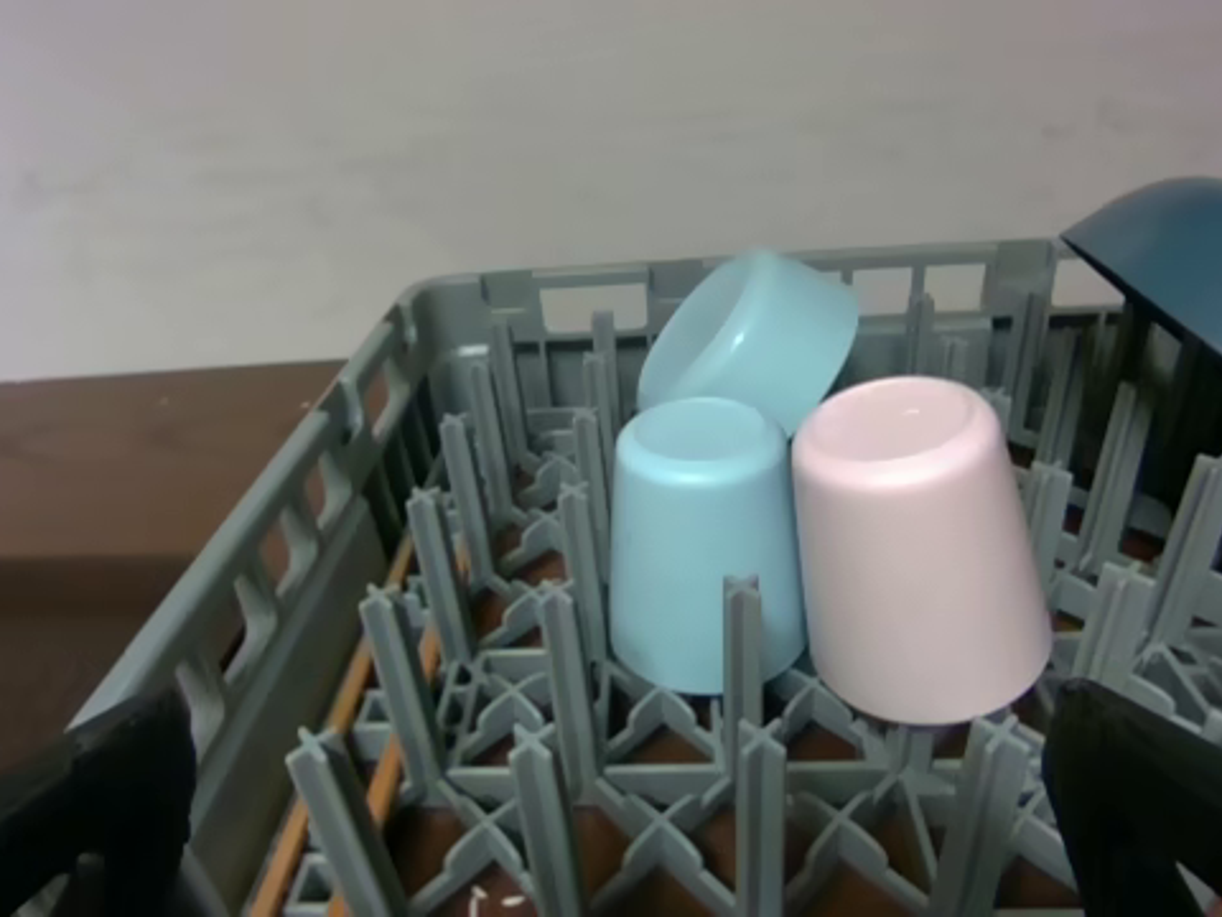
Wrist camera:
**Question:** The pale pink cup sits toward which compass direction, west or east, if this photo was taken with the camera level and looking south?
**Answer:** West

**Question:** If the robot shifts sideways to the camera's right, does it go toward or away from the pale pink cup?
**Answer:** Toward

